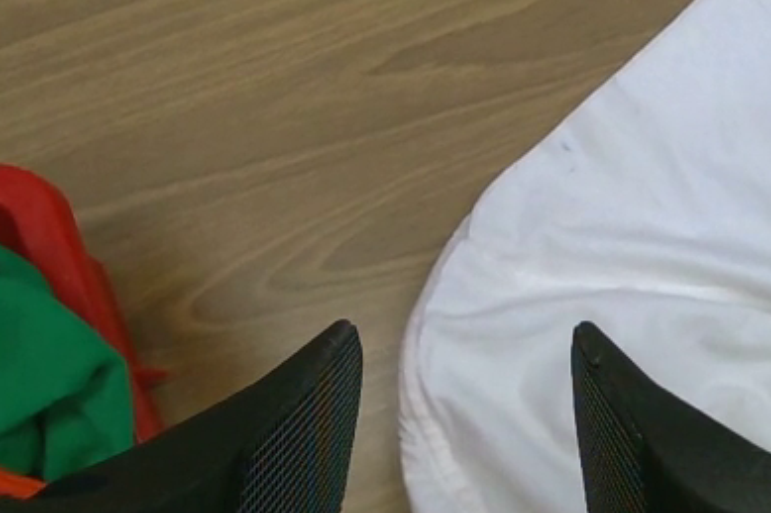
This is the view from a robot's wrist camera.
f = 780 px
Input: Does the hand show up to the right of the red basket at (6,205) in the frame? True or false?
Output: true
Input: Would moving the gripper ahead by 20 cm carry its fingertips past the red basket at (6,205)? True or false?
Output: true
